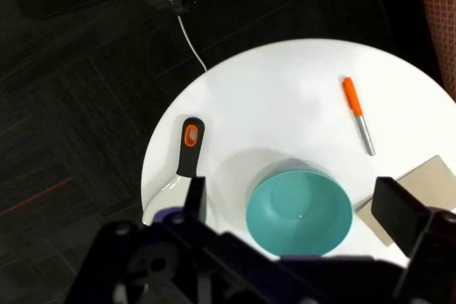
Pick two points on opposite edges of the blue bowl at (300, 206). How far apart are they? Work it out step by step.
Actual span: about 18.3 cm
Opposite edges: (246, 213), (352, 212)
Apparent span = sqrt((352 - 246)^2 + (213 - 212)^2) = 106 px
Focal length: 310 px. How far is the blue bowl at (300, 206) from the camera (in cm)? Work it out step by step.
Distance from the camera = focal length * actual span / apparent span = 310 * 18.3 / 106 = 53.5 cm
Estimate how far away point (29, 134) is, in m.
1.390
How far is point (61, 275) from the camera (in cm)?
169.5
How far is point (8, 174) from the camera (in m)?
1.479
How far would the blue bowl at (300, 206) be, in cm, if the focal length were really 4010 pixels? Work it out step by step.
Distance from the camera = focal length * actual span / apparent span = 4010 * 18.3 / 106 = 692.3 cm
